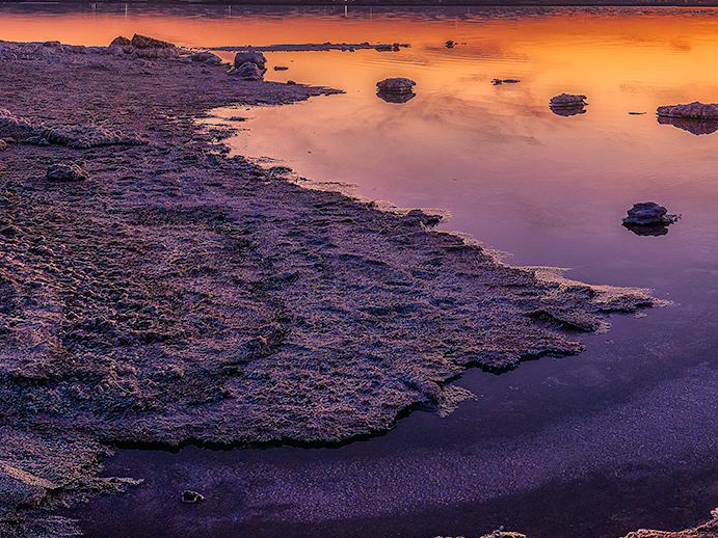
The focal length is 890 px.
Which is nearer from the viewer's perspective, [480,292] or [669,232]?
[480,292]

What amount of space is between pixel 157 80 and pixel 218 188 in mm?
13434

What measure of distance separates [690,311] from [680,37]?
149ft

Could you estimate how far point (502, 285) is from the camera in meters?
8.67

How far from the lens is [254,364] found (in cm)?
690

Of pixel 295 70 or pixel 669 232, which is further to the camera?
pixel 295 70

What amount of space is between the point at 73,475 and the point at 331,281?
3546 mm

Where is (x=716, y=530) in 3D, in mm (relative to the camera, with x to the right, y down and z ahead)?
(1963, 1403, 4937)

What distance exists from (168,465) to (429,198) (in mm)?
7197

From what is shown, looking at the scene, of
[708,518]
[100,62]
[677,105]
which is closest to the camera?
[708,518]

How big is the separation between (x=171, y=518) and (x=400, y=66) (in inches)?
1096

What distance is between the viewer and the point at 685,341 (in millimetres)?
7501

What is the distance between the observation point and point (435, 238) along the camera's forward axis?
10124 mm

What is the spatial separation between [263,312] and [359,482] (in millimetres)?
2532

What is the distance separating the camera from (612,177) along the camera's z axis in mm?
13600

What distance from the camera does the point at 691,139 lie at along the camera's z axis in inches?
662

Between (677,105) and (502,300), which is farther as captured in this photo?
(677,105)

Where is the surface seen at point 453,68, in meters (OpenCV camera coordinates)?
(3.46, -7.29, 31.22)

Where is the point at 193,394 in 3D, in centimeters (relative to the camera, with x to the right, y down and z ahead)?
(-114, 85, 649)

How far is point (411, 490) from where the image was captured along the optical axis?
18.1 feet

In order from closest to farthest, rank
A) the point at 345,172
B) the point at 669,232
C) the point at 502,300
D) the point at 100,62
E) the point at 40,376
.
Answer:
the point at 40,376 → the point at 502,300 → the point at 669,232 → the point at 345,172 → the point at 100,62

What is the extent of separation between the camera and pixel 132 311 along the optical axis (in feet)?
25.3

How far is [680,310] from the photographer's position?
8.18m
